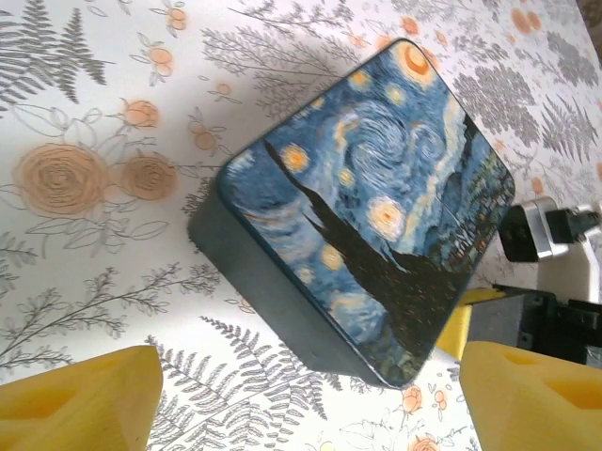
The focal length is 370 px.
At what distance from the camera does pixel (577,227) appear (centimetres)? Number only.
22.8

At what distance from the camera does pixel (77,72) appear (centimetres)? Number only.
20.3

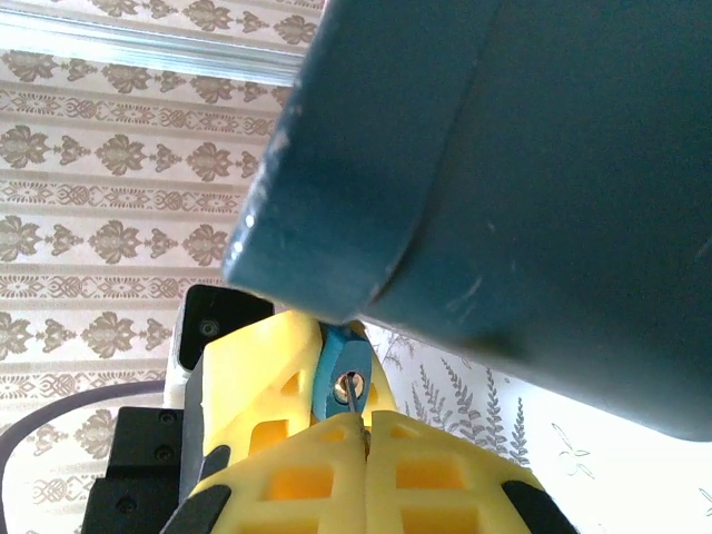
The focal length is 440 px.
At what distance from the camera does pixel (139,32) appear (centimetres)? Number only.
69.1

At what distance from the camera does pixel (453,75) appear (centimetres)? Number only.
6.0

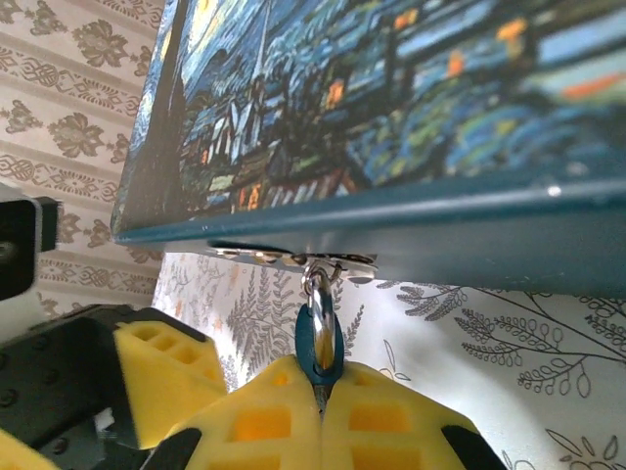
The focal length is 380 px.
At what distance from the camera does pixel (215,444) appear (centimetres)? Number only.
6.0

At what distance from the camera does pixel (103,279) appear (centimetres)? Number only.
62.6

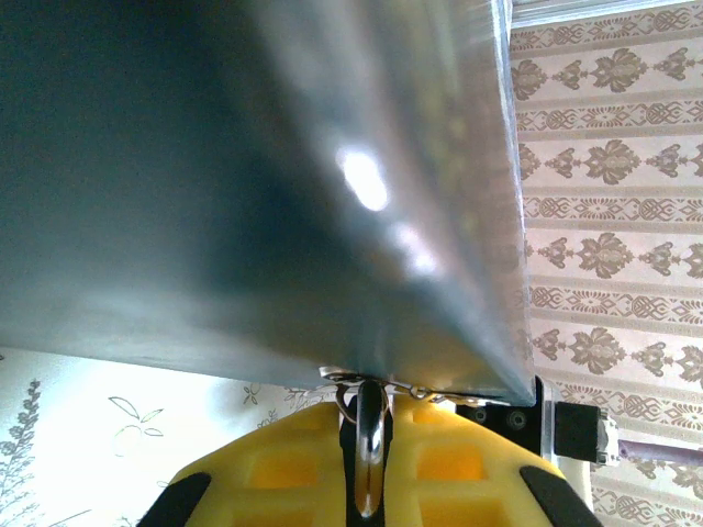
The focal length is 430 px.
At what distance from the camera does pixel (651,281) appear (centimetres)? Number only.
60.2

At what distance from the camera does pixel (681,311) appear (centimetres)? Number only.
58.5

